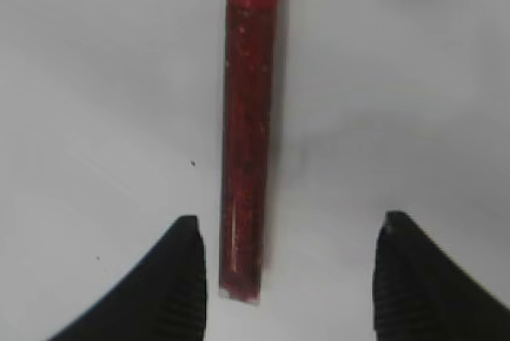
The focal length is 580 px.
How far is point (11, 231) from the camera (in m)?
0.21
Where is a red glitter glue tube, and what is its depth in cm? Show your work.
Position in the image: (245, 84)
Endpoints: (224, 86), (274, 88)
Size in the image = sqrt((274 - 224)^2 + (88 - 86)^2) = 50 px
Physical size ≈ 1.5 cm
Distance from the camera = focal length * physical size / size in the image = 580 * 1.5 / 50 = 17.4 cm
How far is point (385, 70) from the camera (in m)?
0.17
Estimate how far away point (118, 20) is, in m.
0.17
